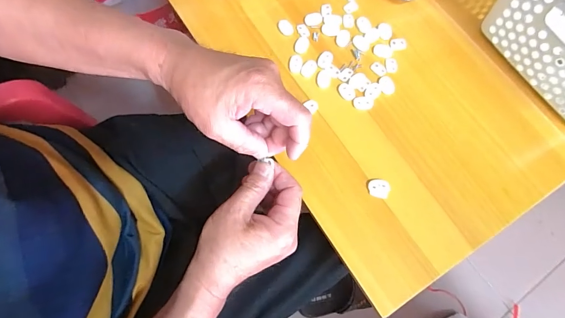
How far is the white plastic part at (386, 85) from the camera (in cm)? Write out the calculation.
Edges: (387, 75), (387, 94)
Actual span ≈ 2.3 cm
Span in pixels = 94 − 75 = 19 px
Focal length ≈ 330 px
Distance from the camera = focal length × actual span ÷ span in pixels = 330 × 2.3 ÷ 19 = 39.9 cm
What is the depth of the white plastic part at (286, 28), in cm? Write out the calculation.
Edges: (277, 27), (293, 27)
Actual span ≈ 2.1 cm
Span in pixels = 293 − 277 = 16 px
Distance from the camera = focal length × actual span ÷ span in pixels = 330 × 2.1 ÷ 16 = 43.3 cm
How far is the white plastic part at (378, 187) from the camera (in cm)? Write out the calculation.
Edges: (367, 188), (390, 188)
Actual span ≈ 2.6 cm
Span in pixels = 390 − 367 = 23 px
Distance from the camera = focal length × actual span ÷ span in pixels = 330 × 2.6 ÷ 23 = 37.3 cm
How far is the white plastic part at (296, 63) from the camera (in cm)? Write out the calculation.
Edges: (296, 54), (296, 73)
Actual span ≈ 2.4 cm
Span in pixels = 73 − 54 = 19 px
Distance from the camera = focal length × actual span ÷ span in pixels = 330 × 2.4 ÷ 19 = 41.7 cm
